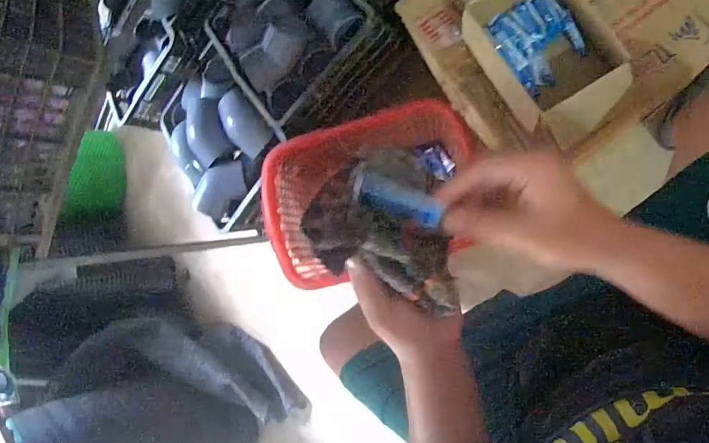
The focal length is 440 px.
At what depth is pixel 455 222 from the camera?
0.322m

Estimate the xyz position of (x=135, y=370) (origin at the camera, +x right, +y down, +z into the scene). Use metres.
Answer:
(-0.830, 0.518, 1.388)

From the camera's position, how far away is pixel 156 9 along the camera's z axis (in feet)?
3.737

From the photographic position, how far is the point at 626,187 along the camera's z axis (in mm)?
821

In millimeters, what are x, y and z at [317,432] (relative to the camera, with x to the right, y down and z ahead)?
(-173, 707, 1396)

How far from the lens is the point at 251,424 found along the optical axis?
1.393m

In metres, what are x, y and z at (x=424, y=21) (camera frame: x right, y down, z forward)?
(0.111, -0.367, 0.748)

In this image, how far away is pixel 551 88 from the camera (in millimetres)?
660

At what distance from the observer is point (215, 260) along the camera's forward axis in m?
1.432

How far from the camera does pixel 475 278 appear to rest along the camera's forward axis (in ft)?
3.348

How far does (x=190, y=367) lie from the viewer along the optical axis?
4.532 feet

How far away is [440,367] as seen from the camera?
13.42 inches
